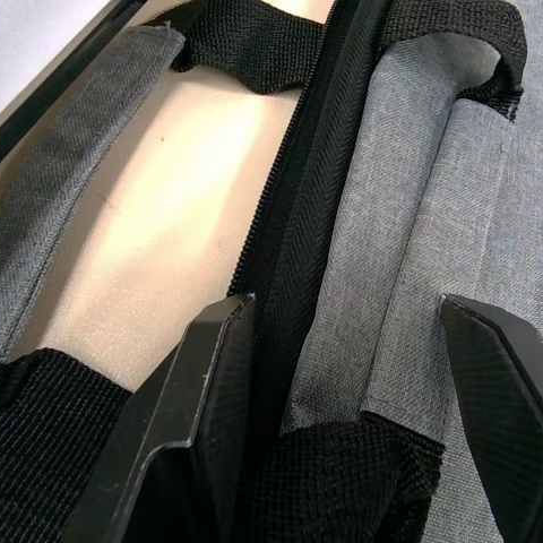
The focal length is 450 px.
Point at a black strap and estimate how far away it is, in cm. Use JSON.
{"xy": [252, 40], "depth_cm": 13.7}
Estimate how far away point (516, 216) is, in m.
0.126
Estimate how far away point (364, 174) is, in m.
0.114
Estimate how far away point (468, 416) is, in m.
0.082
